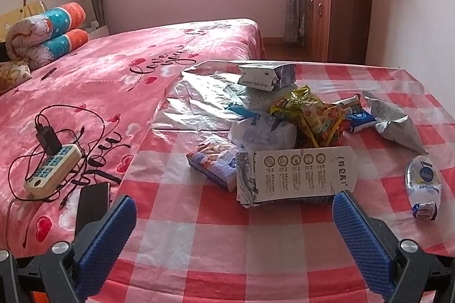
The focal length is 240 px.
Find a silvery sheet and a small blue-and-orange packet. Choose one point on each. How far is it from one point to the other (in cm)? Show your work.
Silvery sheet: pixel (393, 123), depth ≈ 29.5 cm
Small blue-and-orange packet: pixel (211, 163), depth ≈ 28.7 cm
Offset across the image ≈ 25.9 cm
Depth offset = 29.5 - 28.7 = 0.8 cm
Total distance = sqrt(offset across the image^2 + depth offset^2) = sqrt(25.9^2 + 0.8^2) = 25.9 cm
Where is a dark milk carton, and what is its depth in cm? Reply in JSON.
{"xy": [267, 75], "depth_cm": 32.4}
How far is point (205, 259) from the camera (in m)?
0.213
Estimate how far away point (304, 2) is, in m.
2.164
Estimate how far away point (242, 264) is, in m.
0.208
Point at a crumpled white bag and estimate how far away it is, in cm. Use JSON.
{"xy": [263, 133], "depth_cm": 33.0}
